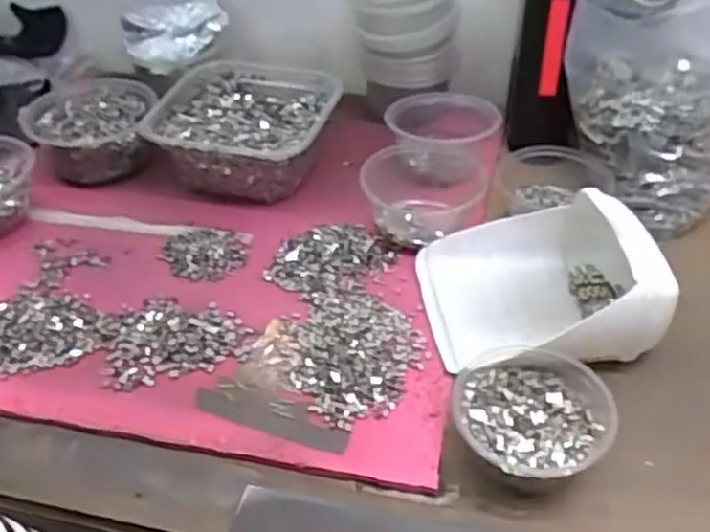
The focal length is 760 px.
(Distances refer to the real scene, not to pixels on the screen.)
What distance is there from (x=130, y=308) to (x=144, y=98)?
27.4 centimetres

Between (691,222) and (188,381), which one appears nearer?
(188,381)

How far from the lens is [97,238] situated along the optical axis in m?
0.718

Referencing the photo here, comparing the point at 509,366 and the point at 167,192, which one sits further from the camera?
the point at 167,192

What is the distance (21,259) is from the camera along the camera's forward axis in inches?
27.31

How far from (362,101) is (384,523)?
1.733 feet

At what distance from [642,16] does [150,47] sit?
21.16 inches

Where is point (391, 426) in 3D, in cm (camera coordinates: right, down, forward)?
(2.6, 11.5, 54.7)

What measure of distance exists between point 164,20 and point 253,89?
0.180 meters

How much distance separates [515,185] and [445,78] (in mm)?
134

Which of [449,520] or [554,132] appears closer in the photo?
[449,520]

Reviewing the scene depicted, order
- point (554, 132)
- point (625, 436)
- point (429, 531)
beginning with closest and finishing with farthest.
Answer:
1. point (429, 531)
2. point (625, 436)
3. point (554, 132)

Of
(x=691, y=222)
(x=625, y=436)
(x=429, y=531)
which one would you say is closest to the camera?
(x=429, y=531)

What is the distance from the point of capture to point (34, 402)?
0.577 metres

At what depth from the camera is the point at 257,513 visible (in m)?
0.508

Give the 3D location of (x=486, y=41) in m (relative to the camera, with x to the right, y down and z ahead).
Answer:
(0.152, -0.259, 0.879)

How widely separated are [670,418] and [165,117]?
53.5 centimetres

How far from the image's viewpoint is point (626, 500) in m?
0.520

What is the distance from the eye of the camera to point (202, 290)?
2.175 ft

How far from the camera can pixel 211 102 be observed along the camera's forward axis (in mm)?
801

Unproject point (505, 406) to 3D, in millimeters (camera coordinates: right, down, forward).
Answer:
(106, 99, 535)

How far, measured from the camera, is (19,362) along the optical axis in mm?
601

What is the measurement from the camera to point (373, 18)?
0.766 meters
